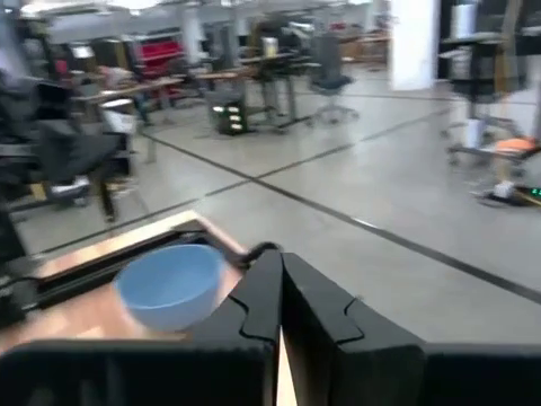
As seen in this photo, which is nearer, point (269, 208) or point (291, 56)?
point (269, 208)

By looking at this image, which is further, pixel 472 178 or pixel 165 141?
pixel 165 141

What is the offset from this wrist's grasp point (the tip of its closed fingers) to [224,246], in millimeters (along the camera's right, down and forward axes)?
(-88, 60, 557)

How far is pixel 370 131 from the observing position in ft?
14.472

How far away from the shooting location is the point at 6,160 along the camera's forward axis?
332mm

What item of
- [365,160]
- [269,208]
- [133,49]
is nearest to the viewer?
[269,208]

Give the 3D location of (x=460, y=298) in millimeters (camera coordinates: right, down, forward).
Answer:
(888, 448, 1771)

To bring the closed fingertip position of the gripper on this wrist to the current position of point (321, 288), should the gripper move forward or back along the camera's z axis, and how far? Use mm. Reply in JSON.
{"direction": "back", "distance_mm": 30}

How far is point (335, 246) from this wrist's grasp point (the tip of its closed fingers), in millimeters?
2246

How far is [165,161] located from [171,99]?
1744 millimetres

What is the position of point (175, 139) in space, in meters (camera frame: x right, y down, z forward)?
(-1.410, -0.938, 5.325)

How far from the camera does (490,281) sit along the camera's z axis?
1860mm

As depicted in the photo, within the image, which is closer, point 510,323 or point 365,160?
point 510,323

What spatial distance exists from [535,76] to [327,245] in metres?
2.287

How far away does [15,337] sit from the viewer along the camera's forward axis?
0.516m

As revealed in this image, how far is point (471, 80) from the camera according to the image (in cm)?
312.7

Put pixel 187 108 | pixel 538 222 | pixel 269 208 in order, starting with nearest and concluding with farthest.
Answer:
pixel 538 222
pixel 269 208
pixel 187 108

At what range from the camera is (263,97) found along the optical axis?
17.358 feet

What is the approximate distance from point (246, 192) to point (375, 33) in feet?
13.420

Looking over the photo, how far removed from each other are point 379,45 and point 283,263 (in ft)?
21.573

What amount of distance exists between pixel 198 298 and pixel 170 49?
5.619m

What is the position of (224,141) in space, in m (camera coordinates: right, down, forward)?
(-0.620, -0.824, 4.901)

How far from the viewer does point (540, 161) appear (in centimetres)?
294.9

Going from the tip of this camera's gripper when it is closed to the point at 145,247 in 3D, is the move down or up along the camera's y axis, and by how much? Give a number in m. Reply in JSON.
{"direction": "down", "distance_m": 0.068}

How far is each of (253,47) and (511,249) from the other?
3599mm

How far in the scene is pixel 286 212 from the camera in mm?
2815

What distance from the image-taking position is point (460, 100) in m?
5.042
